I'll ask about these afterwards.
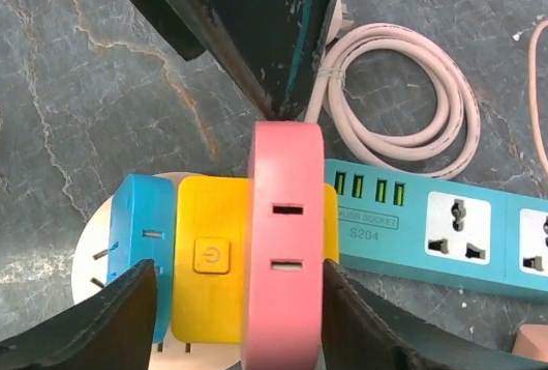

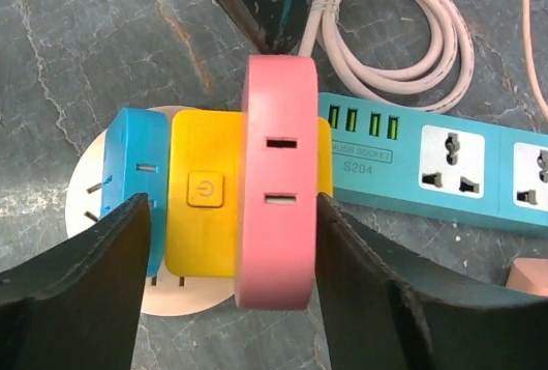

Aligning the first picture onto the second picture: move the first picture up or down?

up

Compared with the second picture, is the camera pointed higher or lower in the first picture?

higher

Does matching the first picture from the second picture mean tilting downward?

no

